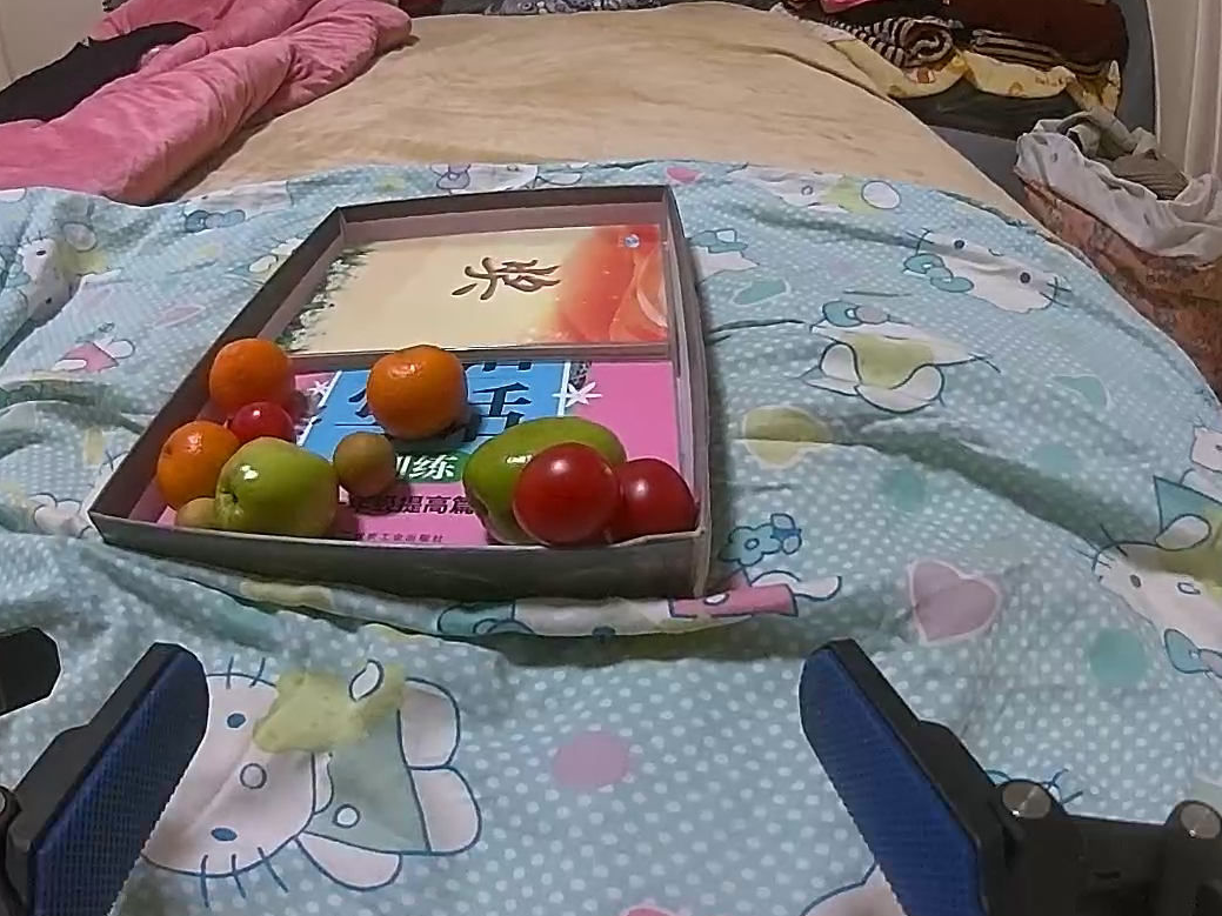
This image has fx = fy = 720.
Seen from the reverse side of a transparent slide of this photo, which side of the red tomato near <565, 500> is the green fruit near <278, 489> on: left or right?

Right.

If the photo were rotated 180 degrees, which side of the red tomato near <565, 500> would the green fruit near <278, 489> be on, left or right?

Right.

